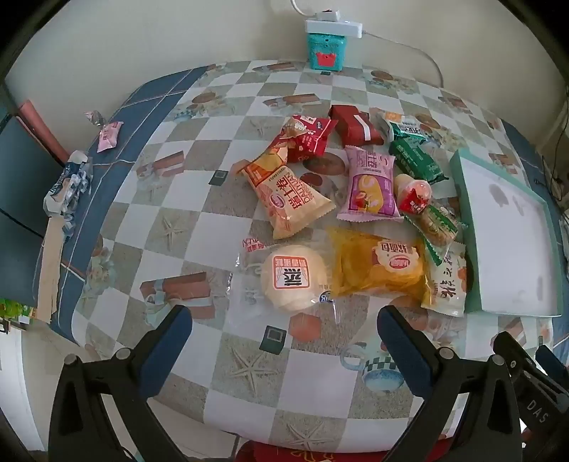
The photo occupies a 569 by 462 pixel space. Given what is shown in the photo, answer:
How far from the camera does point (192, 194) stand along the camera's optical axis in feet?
0.852

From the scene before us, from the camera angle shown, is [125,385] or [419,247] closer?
[125,385]

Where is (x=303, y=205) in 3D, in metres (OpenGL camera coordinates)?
(0.019, 0.037, -0.207)

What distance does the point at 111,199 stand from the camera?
277mm

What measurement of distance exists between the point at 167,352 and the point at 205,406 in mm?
149

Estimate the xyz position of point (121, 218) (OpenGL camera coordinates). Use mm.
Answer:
(-242, 39, -259)

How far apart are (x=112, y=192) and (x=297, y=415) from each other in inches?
16.28

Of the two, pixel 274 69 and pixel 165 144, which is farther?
pixel 274 69

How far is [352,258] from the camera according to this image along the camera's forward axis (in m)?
0.175

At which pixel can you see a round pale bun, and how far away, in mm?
[293, 277], 168 mm

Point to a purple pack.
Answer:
(370, 185)

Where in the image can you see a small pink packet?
[108,135]

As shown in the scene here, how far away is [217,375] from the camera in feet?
0.583

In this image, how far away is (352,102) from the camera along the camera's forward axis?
308mm

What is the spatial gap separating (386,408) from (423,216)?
0.659 ft

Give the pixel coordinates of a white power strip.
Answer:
(334, 28)

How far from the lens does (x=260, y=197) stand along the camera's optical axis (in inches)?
8.62

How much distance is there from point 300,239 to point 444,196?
21.0cm

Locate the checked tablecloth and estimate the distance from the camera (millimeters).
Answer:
(306, 377), 173 millimeters

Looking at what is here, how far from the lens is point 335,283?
0.179 meters

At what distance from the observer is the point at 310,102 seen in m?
0.313

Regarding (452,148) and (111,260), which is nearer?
(111,260)

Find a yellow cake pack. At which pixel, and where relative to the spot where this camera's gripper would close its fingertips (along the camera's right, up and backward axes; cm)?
(382, 267), offset (7.9, 1.6, -3.0)
